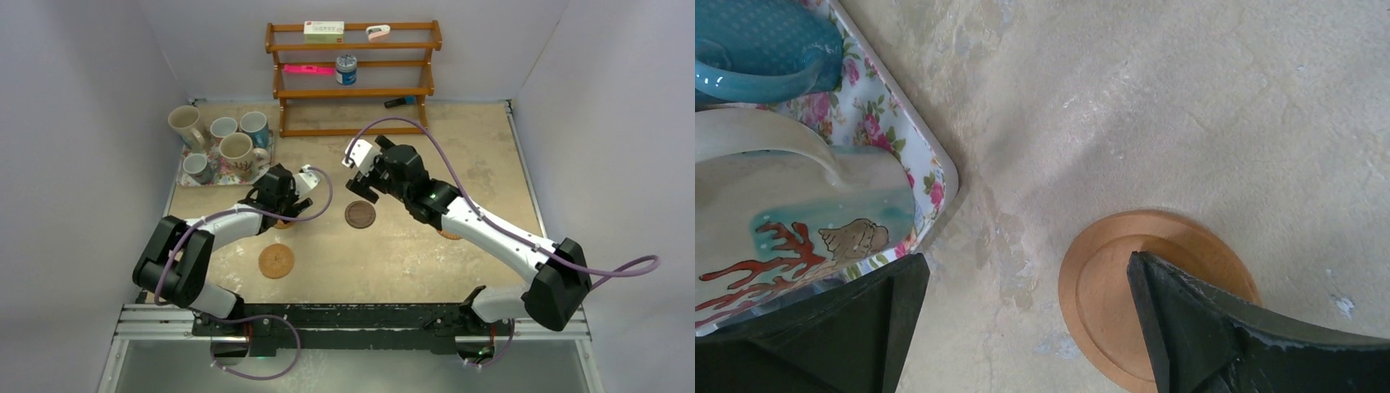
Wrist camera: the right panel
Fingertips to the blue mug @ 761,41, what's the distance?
199mm, roughly.
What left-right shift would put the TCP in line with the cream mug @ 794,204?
Estimate: 116mm left.
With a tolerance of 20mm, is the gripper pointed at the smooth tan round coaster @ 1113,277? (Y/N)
N
